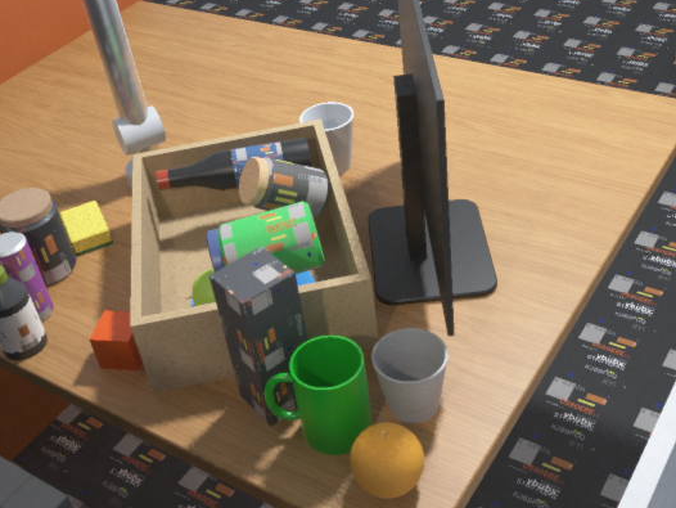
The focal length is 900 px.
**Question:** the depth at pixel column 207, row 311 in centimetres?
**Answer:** Looks like 110 centimeters.

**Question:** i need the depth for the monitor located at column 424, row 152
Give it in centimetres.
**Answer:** About 113 centimeters from the camera.

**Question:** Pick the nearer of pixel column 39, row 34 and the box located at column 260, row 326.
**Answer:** It looks like the box located at column 260, row 326 is nearer.

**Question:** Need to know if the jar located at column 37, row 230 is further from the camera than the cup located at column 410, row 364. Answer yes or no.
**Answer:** yes

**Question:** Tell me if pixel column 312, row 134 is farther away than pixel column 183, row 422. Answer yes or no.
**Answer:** yes

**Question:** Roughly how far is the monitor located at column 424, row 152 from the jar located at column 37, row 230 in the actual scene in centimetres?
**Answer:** approx 58 centimeters

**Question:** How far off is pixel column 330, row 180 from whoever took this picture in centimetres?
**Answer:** It's roughly 129 centimeters from the lens.

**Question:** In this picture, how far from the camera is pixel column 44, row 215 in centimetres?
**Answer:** About 131 centimeters from the camera.

